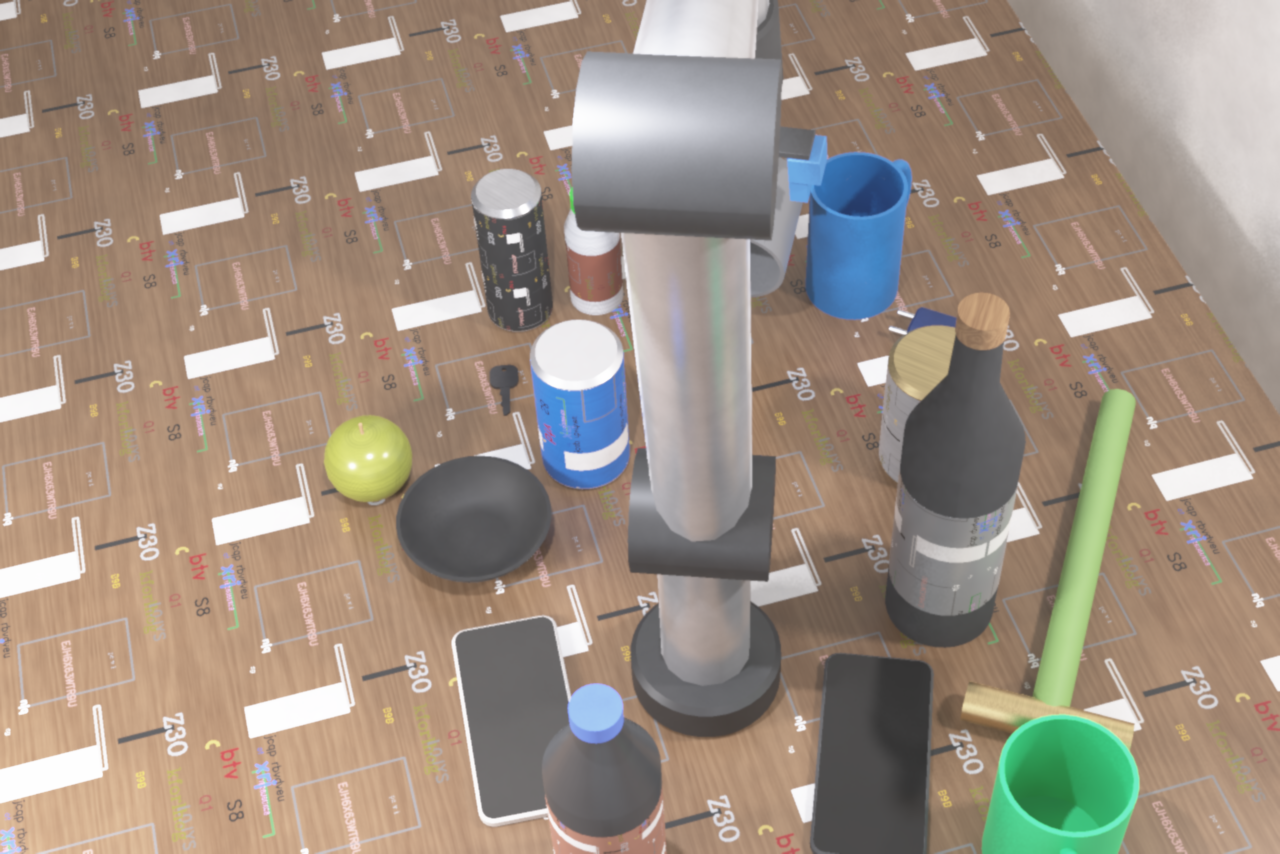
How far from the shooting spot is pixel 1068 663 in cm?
126.8

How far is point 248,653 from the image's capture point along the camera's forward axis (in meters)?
1.325

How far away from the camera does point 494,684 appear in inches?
50.87

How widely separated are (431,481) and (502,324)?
175 millimetres

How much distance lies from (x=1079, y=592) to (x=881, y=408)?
226 mm

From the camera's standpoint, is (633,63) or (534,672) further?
(534,672)

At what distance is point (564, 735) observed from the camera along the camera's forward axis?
1070mm

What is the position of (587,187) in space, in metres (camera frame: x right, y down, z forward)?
(-0.022, -0.101, 0.798)

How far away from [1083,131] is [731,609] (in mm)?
663

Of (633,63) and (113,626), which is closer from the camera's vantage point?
(633,63)

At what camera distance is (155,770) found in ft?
4.162

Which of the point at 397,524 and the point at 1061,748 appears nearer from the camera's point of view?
the point at 1061,748

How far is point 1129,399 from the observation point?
4.634 ft

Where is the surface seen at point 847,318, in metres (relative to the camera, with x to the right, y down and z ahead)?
(0.165, -0.087, 1.505)

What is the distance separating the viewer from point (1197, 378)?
4.769 ft

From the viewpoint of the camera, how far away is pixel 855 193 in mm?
1496

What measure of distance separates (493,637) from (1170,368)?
566 millimetres
